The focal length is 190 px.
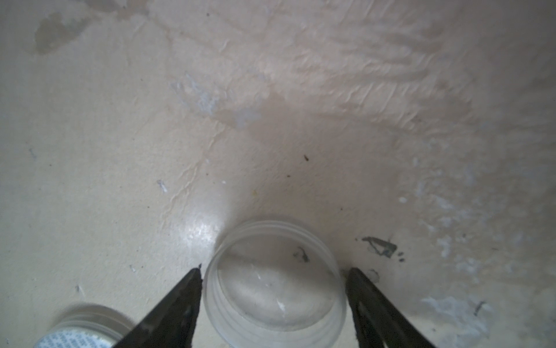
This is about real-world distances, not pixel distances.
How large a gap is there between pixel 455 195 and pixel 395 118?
4.2 centimetres

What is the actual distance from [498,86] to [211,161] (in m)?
0.124

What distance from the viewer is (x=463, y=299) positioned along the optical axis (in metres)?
0.094

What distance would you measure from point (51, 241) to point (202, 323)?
10.3 cm

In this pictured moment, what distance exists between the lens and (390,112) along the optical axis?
8.3 centimetres

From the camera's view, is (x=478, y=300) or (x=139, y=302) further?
(x=139, y=302)

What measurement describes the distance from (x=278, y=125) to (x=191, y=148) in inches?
1.76

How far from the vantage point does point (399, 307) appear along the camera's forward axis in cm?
9.9

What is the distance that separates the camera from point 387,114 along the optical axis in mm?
83

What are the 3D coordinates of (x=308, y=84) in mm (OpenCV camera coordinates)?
(15, -35, 85)

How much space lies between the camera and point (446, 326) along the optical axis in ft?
0.319

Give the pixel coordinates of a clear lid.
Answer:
(274,283)

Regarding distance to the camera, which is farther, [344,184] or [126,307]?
[126,307]

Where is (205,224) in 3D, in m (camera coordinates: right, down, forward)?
(-0.037, 0.026, 0.104)

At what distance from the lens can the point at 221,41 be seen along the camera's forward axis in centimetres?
8.6

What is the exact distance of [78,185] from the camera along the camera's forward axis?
0.359 feet

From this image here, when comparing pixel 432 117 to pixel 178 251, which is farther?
pixel 178 251

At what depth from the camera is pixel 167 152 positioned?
99 mm
